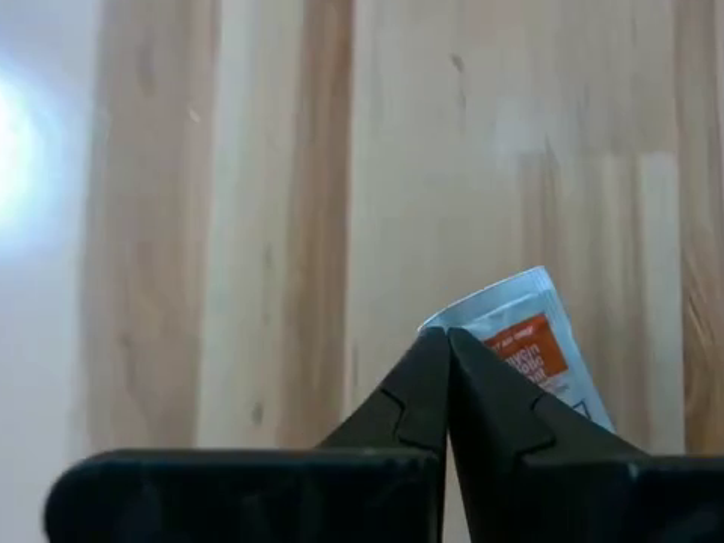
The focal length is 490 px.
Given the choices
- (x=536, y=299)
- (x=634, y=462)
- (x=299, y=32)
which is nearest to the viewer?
(x=634, y=462)

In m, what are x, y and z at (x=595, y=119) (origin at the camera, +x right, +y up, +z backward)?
(0.062, 0.040, -0.125)

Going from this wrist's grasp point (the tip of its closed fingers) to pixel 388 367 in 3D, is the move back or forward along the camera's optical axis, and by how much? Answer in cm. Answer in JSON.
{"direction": "forward", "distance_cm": 2.4}

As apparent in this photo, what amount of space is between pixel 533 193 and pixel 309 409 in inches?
3.32

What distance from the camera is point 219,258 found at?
0.483 ft

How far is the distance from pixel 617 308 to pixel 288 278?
8.9 cm

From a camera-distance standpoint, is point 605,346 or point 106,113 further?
point 106,113

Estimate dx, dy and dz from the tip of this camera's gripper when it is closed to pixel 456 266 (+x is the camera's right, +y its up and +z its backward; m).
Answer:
(0.006, 0.021, -0.022)

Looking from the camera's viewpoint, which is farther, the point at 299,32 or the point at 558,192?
the point at 299,32

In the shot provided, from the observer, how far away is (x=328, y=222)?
140 millimetres

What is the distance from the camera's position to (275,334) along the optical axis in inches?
5.54

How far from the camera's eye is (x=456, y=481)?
125 mm

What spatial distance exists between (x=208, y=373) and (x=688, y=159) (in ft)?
0.468

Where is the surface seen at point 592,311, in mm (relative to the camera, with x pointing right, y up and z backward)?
(59, -10, -120)

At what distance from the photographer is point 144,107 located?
15.8 centimetres

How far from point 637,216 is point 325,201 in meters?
0.084

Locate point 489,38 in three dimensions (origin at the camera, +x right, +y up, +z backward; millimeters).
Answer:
(36, 65, -134)

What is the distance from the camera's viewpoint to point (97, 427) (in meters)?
0.152

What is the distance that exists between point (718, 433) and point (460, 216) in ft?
0.274

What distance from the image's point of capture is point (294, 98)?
0.146 meters

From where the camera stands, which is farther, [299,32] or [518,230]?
[299,32]

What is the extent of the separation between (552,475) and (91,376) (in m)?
0.146

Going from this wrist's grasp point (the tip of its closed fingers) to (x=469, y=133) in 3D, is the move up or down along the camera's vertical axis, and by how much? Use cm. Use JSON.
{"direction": "up", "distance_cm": 5.8}

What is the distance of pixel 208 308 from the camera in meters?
0.146

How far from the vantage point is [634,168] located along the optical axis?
0.397 ft

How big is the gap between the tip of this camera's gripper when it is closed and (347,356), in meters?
0.036

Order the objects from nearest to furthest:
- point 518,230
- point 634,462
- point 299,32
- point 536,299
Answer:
point 634,462 < point 536,299 < point 518,230 < point 299,32
